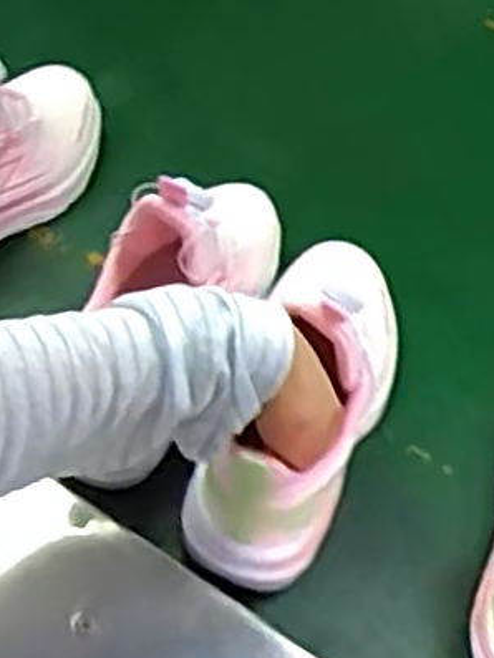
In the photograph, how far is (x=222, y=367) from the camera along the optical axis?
0.507m

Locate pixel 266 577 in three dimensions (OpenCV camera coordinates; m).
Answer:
(0.010, 0.138, 0.618)

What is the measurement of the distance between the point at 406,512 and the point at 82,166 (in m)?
0.336

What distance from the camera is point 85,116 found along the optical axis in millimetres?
780

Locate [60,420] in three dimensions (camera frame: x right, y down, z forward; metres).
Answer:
(-0.082, 0.040, 0.480)

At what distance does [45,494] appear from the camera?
86.5cm

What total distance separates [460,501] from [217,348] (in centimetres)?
25.5

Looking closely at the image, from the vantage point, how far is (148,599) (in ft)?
2.033

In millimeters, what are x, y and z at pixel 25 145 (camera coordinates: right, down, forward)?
(-149, -124, 721)

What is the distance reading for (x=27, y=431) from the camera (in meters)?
0.472

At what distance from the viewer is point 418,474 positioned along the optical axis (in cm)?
69.9

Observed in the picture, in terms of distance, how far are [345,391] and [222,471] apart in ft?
0.298

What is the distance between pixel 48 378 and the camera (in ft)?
1.561

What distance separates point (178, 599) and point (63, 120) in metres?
0.346

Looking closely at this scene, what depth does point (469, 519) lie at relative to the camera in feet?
2.231

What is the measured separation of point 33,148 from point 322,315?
26.2 centimetres

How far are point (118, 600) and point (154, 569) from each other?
0.087 ft

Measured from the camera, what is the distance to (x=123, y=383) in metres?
0.491
